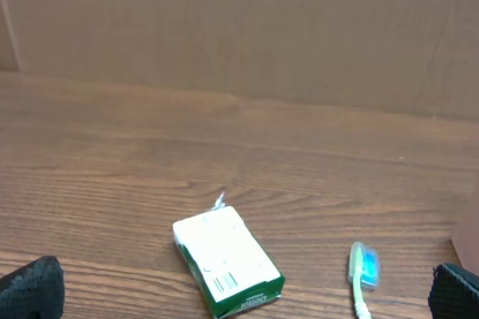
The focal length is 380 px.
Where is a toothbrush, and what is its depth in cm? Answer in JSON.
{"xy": [363, 257], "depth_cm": 31.2}
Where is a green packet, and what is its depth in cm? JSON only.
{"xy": [240, 280], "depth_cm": 26.7}
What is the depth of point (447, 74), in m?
0.580
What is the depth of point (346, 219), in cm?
37.3
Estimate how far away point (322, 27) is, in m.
0.557
